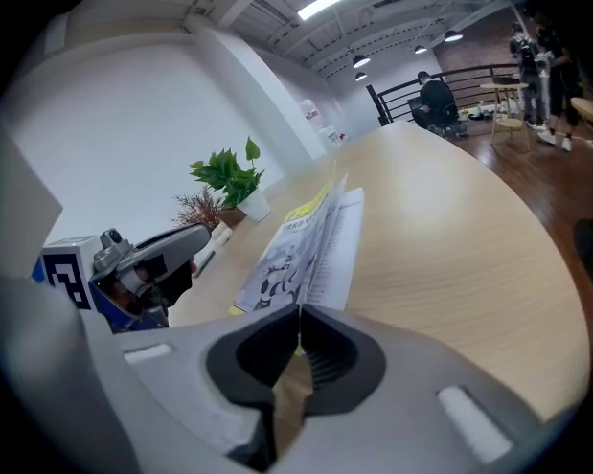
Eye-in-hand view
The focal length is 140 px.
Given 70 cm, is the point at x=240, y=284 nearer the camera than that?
yes
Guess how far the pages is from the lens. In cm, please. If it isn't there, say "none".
23.5 cm
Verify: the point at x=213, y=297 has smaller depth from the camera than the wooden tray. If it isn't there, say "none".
none
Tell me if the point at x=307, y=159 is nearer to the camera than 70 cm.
no
